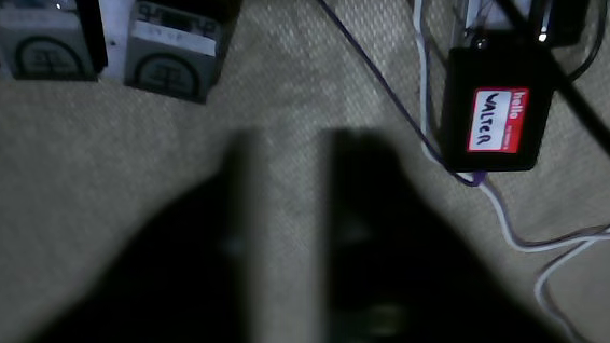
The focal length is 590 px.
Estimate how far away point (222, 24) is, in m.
0.574
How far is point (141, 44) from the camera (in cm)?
58.5
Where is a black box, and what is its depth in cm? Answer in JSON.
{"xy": [498, 109], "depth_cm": 57.7}
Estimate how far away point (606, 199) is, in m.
0.724
